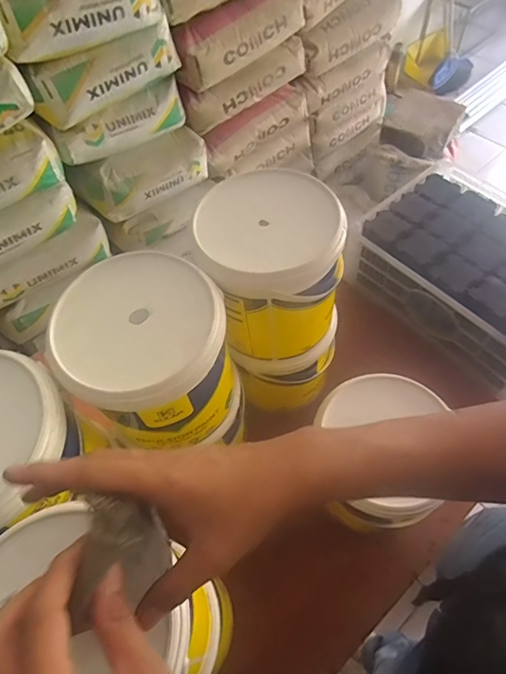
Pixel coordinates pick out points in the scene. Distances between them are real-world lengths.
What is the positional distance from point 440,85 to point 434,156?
53.04 inches

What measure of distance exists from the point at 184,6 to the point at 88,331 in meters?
0.94

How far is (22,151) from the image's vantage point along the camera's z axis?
0.90m

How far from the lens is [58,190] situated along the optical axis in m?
1.00

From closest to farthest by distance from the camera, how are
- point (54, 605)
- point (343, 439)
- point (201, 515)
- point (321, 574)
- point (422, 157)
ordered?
point (54, 605) < point (201, 515) < point (343, 439) < point (321, 574) < point (422, 157)

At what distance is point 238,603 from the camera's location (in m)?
0.72

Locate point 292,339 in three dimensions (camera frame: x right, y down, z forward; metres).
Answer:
(0.054, 0.003, 0.610)

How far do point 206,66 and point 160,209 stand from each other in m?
0.37

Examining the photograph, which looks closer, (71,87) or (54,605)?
(54,605)

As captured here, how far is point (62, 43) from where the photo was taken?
2.832 ft

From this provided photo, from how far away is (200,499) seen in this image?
0.27 meters

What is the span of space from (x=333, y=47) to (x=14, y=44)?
0.97 metres

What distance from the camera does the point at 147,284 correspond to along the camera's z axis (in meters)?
0.49

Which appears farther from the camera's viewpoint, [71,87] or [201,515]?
[71,87]

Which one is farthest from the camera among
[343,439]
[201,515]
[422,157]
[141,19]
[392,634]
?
[422,157]

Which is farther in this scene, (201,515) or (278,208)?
(278,208)

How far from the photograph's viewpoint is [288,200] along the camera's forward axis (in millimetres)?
540

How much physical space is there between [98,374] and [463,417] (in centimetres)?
32.5

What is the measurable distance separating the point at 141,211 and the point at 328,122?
2.657 feet

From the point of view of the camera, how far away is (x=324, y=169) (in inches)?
68.51

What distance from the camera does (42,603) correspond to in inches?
8.39

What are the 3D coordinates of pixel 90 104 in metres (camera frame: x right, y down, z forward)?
(-0.354, -0.505, 0.972)

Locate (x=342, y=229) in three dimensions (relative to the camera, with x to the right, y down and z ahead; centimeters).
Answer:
(10.4, -12.5, 51.8)
